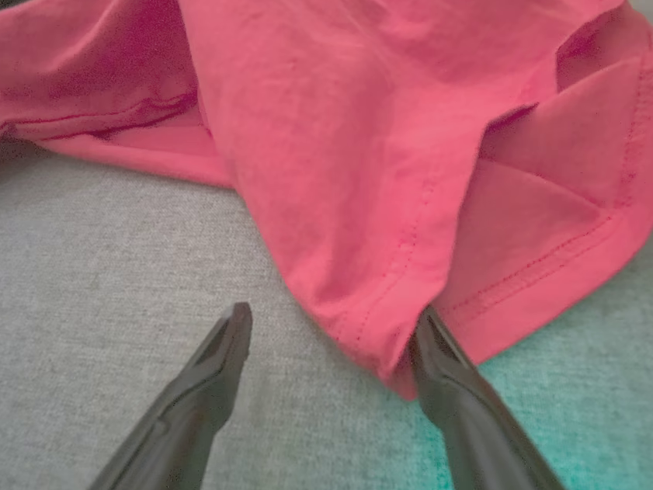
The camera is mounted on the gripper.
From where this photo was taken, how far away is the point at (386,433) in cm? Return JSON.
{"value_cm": 9.1}

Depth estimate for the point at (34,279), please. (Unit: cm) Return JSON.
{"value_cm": 14.0}

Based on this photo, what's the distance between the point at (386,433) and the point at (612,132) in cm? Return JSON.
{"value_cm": 11.4}

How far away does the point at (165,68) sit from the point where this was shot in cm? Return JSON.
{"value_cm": 18.2}

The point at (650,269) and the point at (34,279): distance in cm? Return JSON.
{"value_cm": 20.8}

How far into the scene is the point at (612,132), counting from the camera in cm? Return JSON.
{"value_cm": 12.1}

